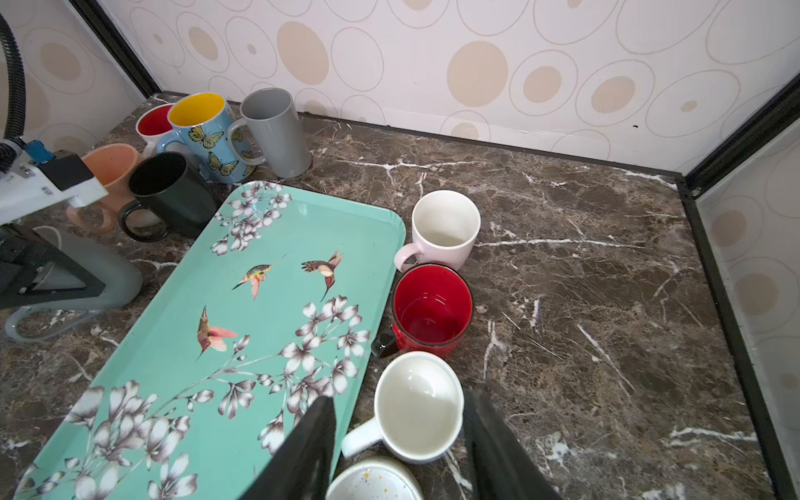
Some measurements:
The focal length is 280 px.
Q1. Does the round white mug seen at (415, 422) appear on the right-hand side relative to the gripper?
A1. yes

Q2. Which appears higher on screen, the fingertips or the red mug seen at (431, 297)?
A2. the red mug seen at (431, 297)

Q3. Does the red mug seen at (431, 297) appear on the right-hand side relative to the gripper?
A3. yes

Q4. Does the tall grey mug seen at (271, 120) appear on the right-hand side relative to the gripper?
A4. no

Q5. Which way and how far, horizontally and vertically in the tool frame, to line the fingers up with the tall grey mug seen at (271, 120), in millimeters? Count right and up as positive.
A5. -194, 61

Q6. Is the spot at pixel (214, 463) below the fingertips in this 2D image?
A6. yes

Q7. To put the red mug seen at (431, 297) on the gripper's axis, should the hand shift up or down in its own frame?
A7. down

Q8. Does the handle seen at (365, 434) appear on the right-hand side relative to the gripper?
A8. no

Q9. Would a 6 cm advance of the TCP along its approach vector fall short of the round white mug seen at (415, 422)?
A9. yes

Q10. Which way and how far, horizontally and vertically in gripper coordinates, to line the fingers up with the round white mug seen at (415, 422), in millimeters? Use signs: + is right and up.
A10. 14, -156

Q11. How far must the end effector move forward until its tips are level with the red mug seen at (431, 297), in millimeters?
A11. 230

